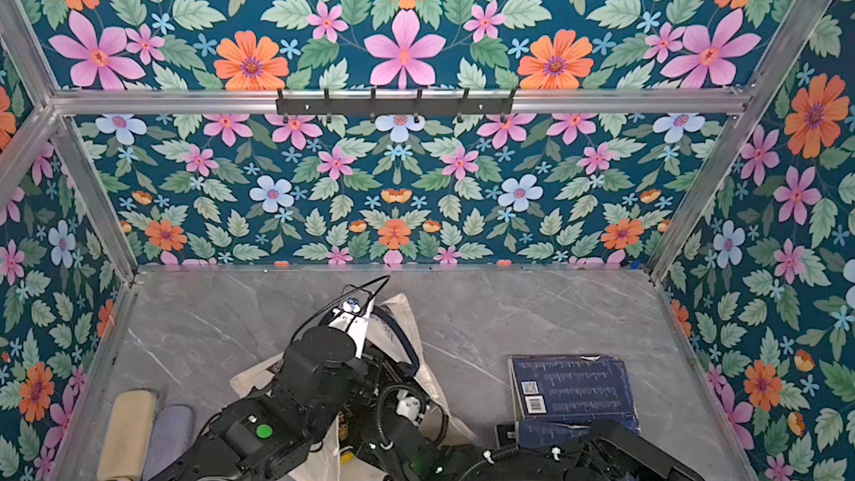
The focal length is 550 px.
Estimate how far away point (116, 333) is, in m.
1.17
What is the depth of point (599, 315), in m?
1.15
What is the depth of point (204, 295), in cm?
118.9
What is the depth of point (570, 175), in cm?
109.0
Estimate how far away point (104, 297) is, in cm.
120.8
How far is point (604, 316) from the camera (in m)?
1.15
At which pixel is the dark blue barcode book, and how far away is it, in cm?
(581, 388), 97.2 cm
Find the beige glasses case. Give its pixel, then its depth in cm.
(132, 420), 95.4 cm
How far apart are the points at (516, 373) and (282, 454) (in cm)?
58.7
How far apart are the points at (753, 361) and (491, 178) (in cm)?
57.6
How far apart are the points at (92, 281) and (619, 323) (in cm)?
108.2
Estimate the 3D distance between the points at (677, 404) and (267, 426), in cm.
81.6
